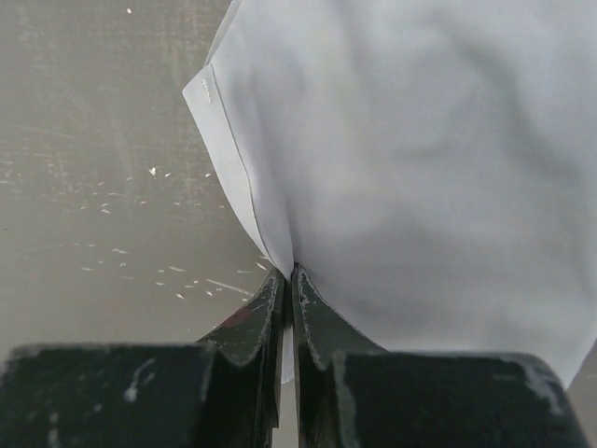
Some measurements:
Operator: Based on this photo, what's the distance between the point at 290,172 and the point at 92,315, in centimeters? Format: JSON
Robot: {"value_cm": 12.0}
Operator: Based on this photo, what's the distance between the point at 455,195 and the point at 246,262, in centimeters? Format: JSON
Robot: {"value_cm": 8.6}
Operator: Based on this photo, what's the distance between the point at 18,163 and the point at 22,285, in centimeters? Format: JSON
Robot: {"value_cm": 6.0}
Operator: Is the point at 290,172 more than 30 centimeters from where the picture was taken? Format: JSON
Robot: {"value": false}
